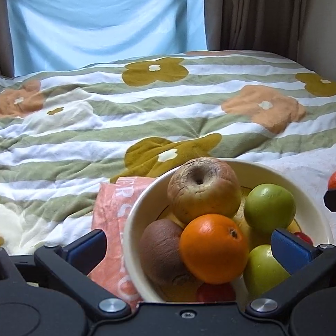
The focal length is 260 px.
est. distance the pale blue fabric sheet at pixel (106, 2) to the glossy round orange at pixel (213, 249) - 1408 millimetres
true width of the glossy round orange at pixel (213, 249) - 51 millimetres
sensor-to-glossy round orange at pixel (213, 249) distance - 178 millimetres
closer: the striped flower-print quilt at pixel (125, 113) or the pale blue fabric sheet at pixel (106, 2) - the striped flower-print quilt
